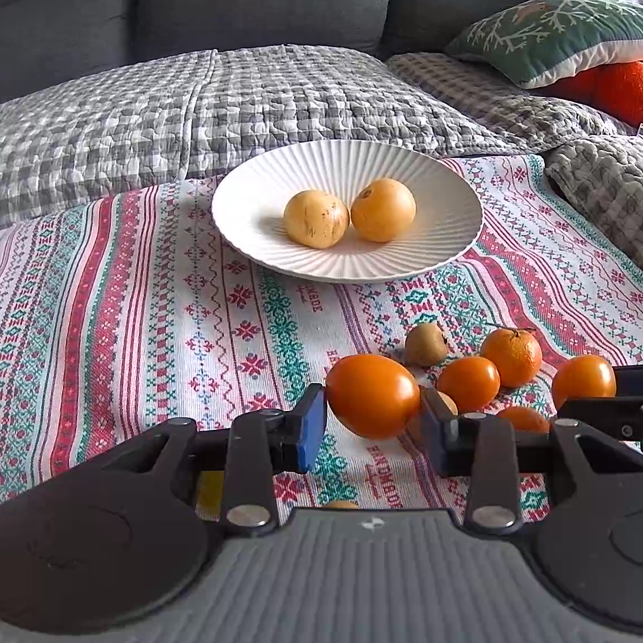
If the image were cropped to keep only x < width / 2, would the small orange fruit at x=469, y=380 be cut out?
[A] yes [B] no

[A]

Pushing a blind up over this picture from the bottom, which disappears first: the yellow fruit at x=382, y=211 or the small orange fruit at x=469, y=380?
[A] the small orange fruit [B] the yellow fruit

[A]

